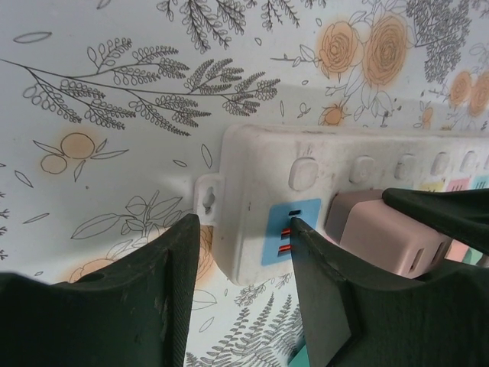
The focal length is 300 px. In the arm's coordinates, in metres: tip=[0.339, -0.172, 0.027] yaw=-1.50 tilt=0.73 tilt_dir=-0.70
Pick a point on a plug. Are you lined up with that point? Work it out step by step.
Plug: at (382, 241)
Spot straight below the gripper: (244, 221)
Gap right in the image ~ 0.044 m
Gap up in the image ~ -0.001 m
Image right, in the arm's axes = (cos(yaw), sin(yaw)) = (cos(-1.50), sin(-1.50)) = (0.071, -0.997)
Image up, in the arm's axes = (-sin(yaw), cos(yaw)) = (0.997, 0.071)
Move = gap right * image right + gap up * image up = 0.044 * (0.071, -0.997) + (-0.001) * (0.997, 0.071) = (0.002, -0.044) m
Target = tip + move = (0.339, -0.172) + (0.002, -0.044) = (0.341, -0.216) m
Distance to move = sqrt(0.002**2 + (-0.044)**2) = 0.044 m
Lined up (within 0.02 m)? 0.044 >= 0.02, so no
